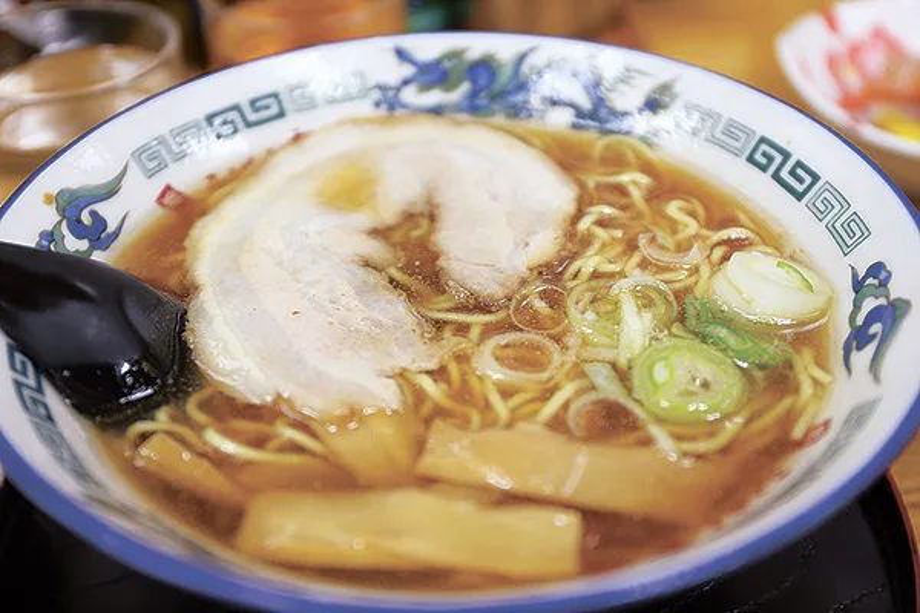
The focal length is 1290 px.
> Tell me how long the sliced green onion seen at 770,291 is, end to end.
approx. 24 millimeters
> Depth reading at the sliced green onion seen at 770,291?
approx. 250 millimeters
